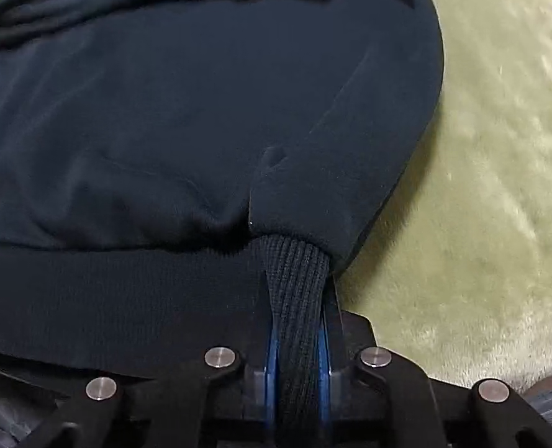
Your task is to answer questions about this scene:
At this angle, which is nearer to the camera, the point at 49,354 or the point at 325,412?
the point at 325,412

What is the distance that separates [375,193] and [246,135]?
0.071 m

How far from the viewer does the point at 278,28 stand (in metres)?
0.221

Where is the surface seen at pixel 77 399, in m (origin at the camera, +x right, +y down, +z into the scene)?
(-0.042, 0.038, 0.067)

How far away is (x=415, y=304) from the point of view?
13.5cm

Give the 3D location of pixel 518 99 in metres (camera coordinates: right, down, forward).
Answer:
(0.132, -0.065, 0.170)

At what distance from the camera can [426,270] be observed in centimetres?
13.9

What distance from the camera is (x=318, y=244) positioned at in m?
0.121

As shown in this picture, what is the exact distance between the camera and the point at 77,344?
12.9 centimetres

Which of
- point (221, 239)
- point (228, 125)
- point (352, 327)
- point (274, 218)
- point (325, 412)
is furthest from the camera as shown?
point (228, 125)

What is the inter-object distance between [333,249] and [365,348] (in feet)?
0.138

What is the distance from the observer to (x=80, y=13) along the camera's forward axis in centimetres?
27.1

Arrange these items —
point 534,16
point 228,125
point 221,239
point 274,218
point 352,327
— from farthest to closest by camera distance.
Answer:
point 534,16, point 228,125, point 221,239, point 274,218, point 352,327

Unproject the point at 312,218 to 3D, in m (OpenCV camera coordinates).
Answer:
(0.012, -0.002, 0.126)

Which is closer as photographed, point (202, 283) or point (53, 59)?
point (202, 283)

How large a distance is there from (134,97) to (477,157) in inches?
7.30

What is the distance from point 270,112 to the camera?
0.183 metres

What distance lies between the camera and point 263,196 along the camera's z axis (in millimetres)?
131

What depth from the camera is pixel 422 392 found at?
0.070 meters

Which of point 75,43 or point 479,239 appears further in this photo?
point 75,43

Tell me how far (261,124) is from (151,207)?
0.067m

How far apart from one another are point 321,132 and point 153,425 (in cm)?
12.1

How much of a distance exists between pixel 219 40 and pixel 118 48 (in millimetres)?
76
